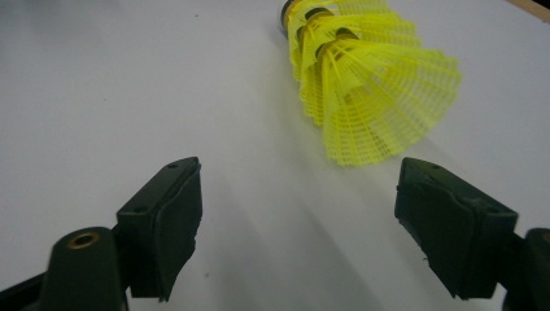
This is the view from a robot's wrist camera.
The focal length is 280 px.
* **point 209,86 observed depth:** 0.174 m
* **point 165,148 depth estimate:** 0.145 m
* **depth at point 82,83:** 0.164 m
